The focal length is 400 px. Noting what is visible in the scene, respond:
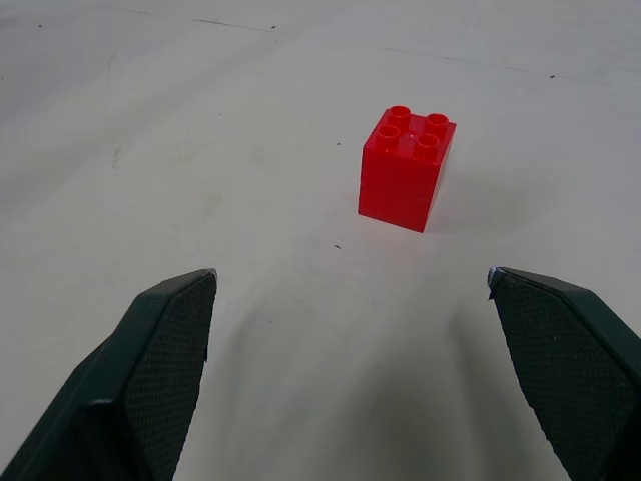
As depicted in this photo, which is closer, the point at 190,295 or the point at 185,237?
the point at 190,295

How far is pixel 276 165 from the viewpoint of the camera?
197mm

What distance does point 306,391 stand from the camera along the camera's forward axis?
0.12 metres

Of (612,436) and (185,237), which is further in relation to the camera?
(185,237)

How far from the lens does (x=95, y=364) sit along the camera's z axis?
61 millimetres

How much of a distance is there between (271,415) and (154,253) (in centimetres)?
8.3

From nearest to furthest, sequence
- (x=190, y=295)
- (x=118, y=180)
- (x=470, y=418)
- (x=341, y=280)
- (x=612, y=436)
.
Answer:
(x=612, y=436)
(x=190, y=295)
(x=470, y=418)
(x=341, y=280)
(x=118, y=180)

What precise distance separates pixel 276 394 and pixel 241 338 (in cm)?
2.3

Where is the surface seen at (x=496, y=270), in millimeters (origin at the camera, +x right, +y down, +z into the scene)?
(46, 7, 101)

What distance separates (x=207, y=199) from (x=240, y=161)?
0.100ft

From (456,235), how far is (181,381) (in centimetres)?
12.2

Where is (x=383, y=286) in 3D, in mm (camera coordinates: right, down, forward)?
(25, 17, 146)

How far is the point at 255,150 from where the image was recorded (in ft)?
0.68

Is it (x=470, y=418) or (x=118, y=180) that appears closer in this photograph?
(x=470, y=418)

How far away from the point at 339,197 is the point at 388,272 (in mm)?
46

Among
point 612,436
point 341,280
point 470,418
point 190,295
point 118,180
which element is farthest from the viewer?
point 118,180

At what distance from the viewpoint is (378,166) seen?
0.15m

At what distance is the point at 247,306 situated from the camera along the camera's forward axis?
14.2 cm

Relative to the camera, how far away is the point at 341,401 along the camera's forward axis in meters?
0.12

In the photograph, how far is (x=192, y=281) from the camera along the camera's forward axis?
3.38 inches

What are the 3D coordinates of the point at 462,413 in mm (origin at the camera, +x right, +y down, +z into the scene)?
(42, 49, 112)

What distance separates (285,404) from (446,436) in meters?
0.05

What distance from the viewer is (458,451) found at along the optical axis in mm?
105
